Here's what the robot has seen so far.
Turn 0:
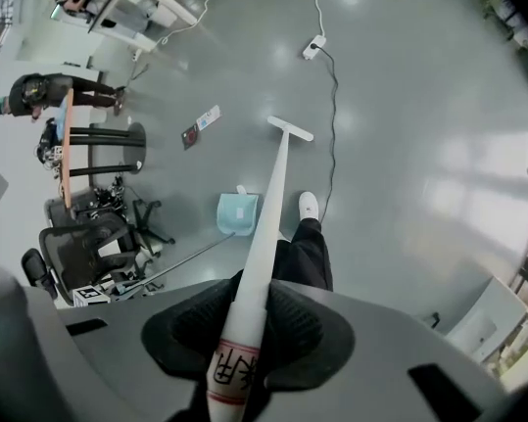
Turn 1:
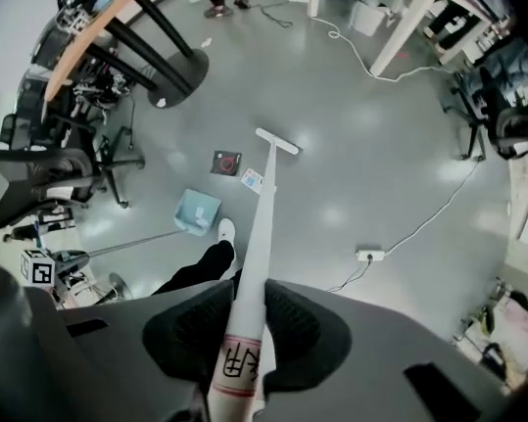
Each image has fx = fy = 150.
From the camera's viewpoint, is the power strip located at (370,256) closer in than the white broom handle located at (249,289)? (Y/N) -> N
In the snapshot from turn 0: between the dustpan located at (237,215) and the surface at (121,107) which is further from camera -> the surface at (121,107)
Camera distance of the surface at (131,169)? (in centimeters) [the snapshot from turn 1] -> 92.7 cm
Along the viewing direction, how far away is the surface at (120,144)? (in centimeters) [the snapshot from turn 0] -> 91.8 cm
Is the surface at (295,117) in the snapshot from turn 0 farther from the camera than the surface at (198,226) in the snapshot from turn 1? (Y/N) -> N
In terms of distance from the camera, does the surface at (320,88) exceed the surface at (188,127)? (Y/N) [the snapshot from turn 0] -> N
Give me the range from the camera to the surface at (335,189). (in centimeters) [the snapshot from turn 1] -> 81.5 cm
